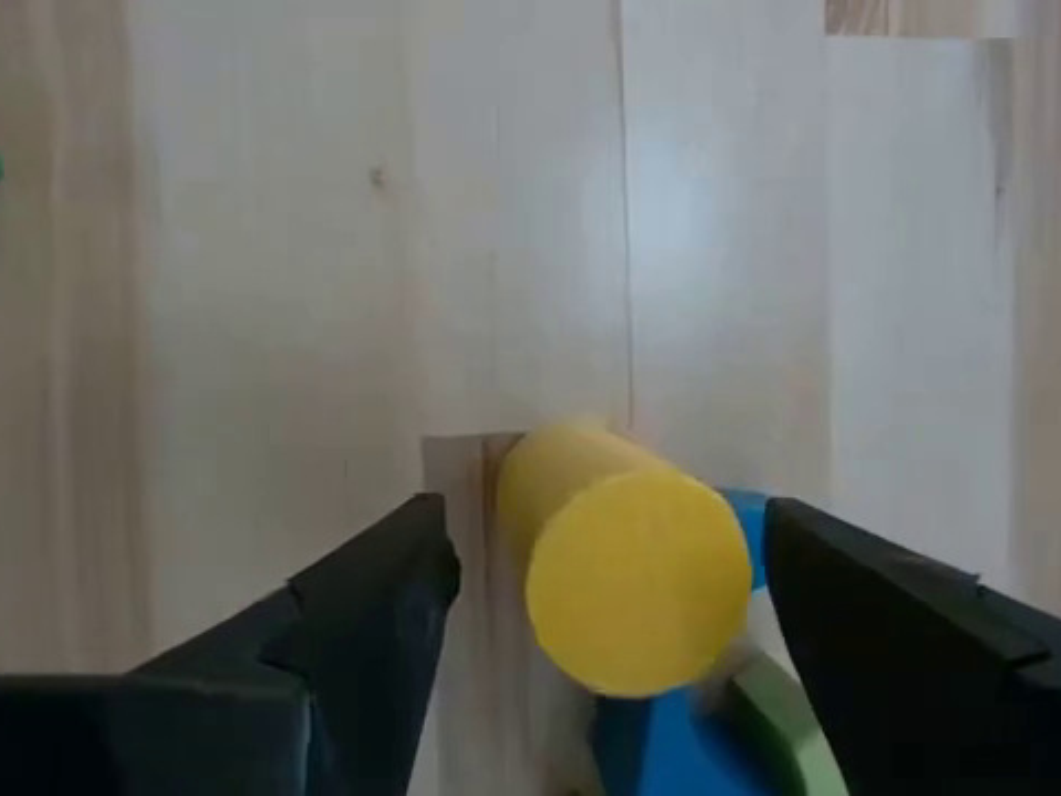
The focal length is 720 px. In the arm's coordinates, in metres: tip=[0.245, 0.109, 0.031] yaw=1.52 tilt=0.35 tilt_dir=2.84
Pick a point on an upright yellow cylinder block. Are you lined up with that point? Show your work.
Upright yellow cylinder block: at (622, 556)
Spot straight below the gripper: (616, 526)
Gap right in the image ≈ -0.003 m
Gap up in the image ≈ 0.001 m
Image right, in the arm's axes = (cos(yaw), sin(yaw)) = (cos(1.52), sin(1.52)) = (0.051, 0.999)
Image up, in the arm's axes = (-sin(yaw), cos(yaw)) = (-0.999, 0.051)
Move = gap right × image right + gap up × image up = -0.003 × (0.051, 0.999) + 0.001 × (-0.999, 0.051) = (-0.001, -0.003) m
Goal = tip + move = (0.245, 0.109) + (-0.001, -0.003) = (0.244, 0.106) m
Length of the move = √((-0.001)² + (-0.003)²) = 0.003 m
Lined up (within 0.02 m)? 0.003 < 0.02, so yes
